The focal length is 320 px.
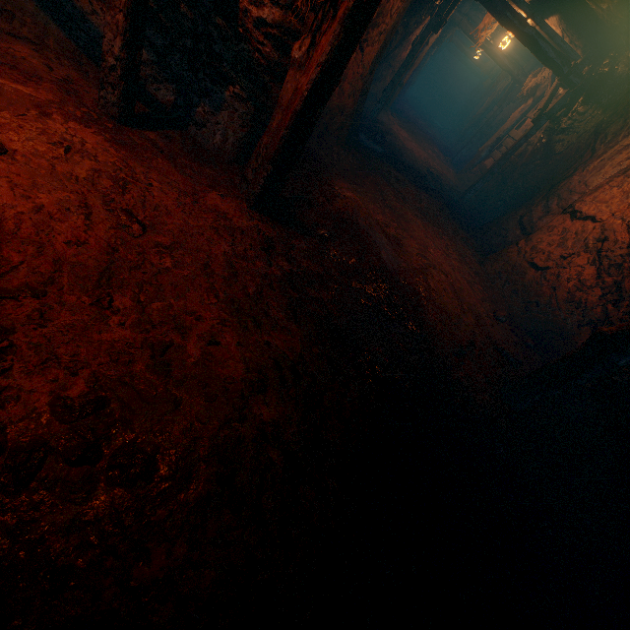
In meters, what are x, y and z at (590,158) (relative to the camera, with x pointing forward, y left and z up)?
(6.69, -5.84, 3.31)

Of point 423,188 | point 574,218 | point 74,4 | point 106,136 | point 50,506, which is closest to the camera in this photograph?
point 50,506

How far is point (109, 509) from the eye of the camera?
1.41 meters

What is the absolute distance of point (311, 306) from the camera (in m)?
3.03

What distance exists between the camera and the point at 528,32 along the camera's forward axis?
26.6 feet

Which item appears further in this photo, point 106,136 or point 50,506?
point 106,136

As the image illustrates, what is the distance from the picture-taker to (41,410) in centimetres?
155

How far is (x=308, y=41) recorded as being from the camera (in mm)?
2561

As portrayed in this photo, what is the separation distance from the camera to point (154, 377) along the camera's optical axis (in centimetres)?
189

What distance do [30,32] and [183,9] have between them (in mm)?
1566

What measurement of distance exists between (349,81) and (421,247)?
314 centimetres

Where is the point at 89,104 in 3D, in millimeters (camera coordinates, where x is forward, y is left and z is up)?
(2947, 2114, 1966)

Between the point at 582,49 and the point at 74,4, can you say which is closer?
the point at 74,4

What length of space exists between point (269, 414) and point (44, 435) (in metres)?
1.10

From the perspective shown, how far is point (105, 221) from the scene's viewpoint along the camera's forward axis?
2.40 metres

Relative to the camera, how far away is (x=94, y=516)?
1.40 meters

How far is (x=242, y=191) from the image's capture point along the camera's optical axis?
3.45 meters

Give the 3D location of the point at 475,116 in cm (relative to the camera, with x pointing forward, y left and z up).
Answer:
(1658, -847, 1044)

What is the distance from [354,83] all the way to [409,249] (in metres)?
3.20

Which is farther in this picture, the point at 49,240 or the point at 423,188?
the point at 423,188

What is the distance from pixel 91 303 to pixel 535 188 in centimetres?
1045

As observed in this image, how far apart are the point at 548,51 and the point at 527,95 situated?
338 centimetres

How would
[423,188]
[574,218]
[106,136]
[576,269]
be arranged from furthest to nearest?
[423,188] > [574,218] > [576,269] > [106,136]
